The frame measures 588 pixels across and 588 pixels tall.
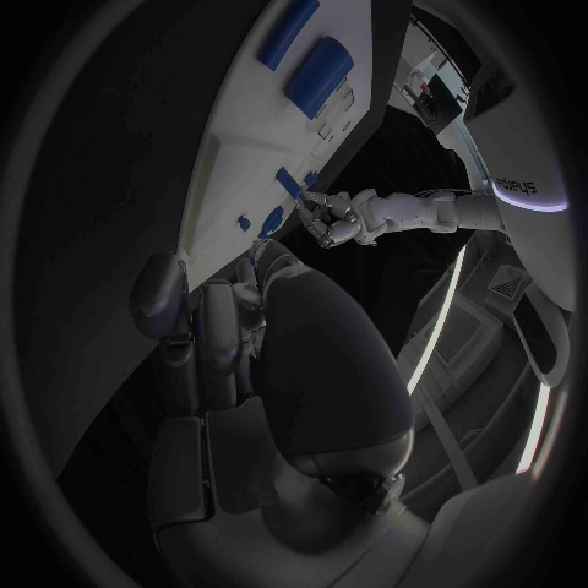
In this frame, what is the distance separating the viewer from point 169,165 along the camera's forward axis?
0.079 metres

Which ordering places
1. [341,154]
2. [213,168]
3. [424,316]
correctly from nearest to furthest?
[213,168], [341,154], [424,316]

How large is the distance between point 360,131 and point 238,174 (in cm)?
48.7

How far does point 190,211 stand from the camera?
0.384 feet

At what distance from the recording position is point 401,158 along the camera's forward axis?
40.41 inches

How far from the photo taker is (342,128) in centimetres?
24.2

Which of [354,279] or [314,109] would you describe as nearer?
[314,109]

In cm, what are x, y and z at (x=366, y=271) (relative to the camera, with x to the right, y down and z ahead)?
(51.6, -11.8, 103.1)

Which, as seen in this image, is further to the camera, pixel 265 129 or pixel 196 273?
pixel 196 273

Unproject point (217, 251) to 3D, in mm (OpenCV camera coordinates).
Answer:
(-107, -50, 230)

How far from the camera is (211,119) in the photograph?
0.249ft

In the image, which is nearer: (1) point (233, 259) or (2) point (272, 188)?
(2) point (272, 188)

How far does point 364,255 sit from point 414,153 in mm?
975

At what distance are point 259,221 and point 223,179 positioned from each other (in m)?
0.171

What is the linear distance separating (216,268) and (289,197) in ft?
0.669

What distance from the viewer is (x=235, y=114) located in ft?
0.280

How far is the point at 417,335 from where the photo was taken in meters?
2.378

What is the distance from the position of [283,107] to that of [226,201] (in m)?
0.089

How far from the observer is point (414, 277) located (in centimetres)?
110.2

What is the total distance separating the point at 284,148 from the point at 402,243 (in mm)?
1226

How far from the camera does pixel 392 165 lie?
41.35 inches

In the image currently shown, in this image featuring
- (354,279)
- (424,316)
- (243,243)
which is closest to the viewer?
(243,243)

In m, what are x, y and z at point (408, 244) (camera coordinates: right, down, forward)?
(0.909, -0.301, 1.053)
